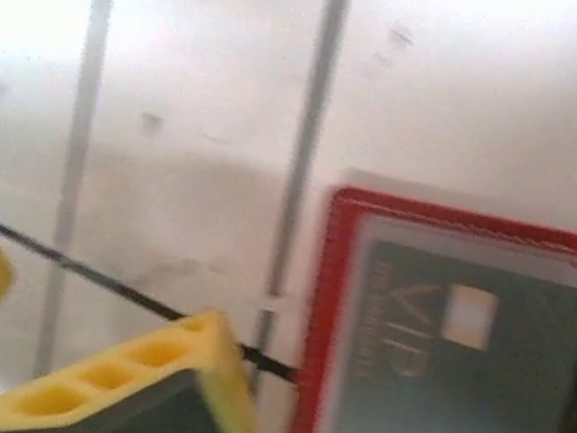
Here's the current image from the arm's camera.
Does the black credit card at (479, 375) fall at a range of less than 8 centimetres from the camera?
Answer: no
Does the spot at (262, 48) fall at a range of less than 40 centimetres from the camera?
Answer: yes
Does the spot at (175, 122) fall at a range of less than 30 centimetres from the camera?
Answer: yes
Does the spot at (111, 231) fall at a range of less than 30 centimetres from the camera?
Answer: yes
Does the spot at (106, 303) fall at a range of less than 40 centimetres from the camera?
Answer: yes
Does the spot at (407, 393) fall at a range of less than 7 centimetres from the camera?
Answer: no
